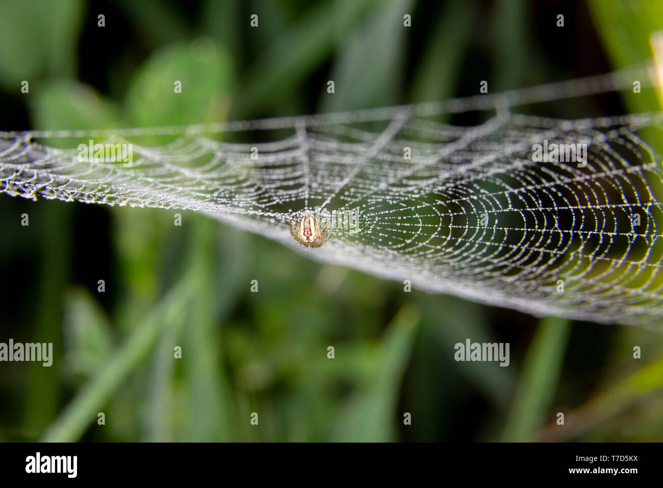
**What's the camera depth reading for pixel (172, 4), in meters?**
approx. 0.262 metres

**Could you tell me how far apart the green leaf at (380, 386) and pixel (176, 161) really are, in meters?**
approx. 0.076 metres

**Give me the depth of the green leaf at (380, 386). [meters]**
approx. 0.212 metres

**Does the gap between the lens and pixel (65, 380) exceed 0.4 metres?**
no

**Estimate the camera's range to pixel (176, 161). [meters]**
approx. 0.224 metres

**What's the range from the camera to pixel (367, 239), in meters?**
approx. 0.252 metres

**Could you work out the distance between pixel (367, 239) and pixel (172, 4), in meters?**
approx. 0.091 metres

